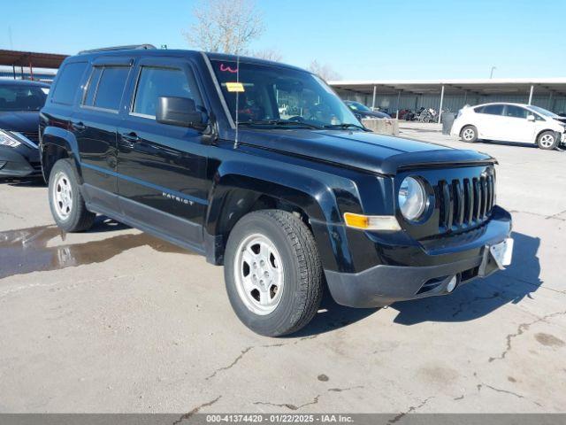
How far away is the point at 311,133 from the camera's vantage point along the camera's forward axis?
339 cm

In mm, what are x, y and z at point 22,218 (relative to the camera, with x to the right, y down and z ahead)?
(-3392, 75, 5980)

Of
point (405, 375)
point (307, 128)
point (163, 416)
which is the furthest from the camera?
point (307, 128)

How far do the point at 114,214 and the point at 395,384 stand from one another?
311cm

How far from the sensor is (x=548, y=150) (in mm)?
17625

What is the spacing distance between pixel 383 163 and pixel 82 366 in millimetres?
2170

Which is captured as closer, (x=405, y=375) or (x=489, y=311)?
(x=405, y=375)

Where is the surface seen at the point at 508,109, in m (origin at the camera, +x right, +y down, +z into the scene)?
(9.02, -4.11, 18.33)

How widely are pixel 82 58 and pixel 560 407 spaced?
5.34m

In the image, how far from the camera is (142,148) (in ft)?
12.8

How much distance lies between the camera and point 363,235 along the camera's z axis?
8.55ft

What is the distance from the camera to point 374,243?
259cm

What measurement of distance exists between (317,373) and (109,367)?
127 centimetres

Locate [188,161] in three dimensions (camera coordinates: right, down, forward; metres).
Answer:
(-0.72, -0.39, 3.53)

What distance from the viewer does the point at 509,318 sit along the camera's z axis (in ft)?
12.1

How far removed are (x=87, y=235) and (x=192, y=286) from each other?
2.02 m

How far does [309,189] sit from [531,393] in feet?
5.84

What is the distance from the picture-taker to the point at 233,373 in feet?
9.11

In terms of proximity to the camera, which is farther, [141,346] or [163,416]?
[141,346]

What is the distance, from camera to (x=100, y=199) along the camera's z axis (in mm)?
4664

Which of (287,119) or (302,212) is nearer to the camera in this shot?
(302,212)

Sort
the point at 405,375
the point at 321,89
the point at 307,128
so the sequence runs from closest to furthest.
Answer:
1. the point at 405,375
2. the point at 307,128
3. the point at 321,89

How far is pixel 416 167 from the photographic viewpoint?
280cm
